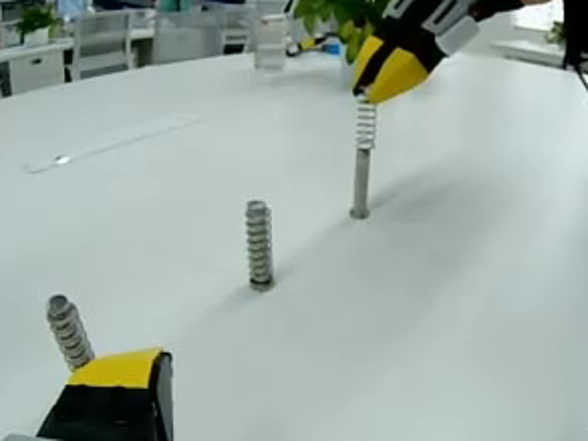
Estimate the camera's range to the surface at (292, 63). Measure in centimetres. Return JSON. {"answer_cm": 122.4}
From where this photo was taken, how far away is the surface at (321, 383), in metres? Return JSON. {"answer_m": 0.203}
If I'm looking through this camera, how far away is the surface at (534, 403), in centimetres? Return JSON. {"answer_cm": 17.4}
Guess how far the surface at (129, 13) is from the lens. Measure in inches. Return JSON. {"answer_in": 108.5}
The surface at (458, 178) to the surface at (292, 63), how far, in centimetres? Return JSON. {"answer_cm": 92.1}
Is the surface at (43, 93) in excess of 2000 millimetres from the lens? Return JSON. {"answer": false}
